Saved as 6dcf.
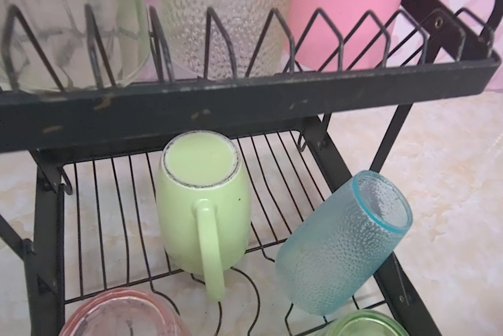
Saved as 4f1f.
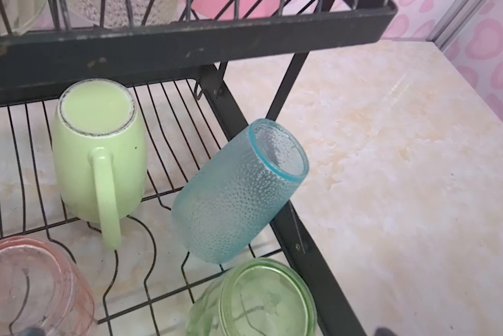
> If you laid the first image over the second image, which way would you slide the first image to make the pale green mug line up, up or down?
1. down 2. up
2
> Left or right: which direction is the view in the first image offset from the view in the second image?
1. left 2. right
1
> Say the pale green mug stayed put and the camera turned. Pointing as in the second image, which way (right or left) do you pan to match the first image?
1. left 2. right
1
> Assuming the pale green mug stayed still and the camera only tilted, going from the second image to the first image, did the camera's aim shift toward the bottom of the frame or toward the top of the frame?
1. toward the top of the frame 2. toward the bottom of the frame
1
